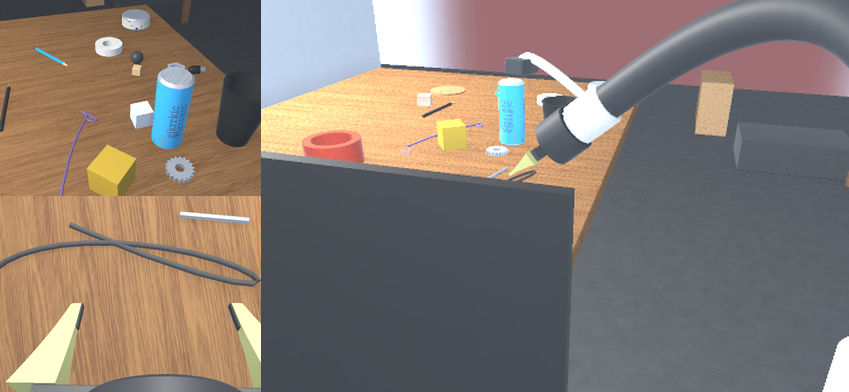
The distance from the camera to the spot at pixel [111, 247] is 0.21 m.
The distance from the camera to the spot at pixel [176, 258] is 0.20 m.
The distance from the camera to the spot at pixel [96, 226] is 0.21 m.
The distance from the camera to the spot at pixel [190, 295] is 0.20 m.
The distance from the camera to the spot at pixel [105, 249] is 0.21 m.
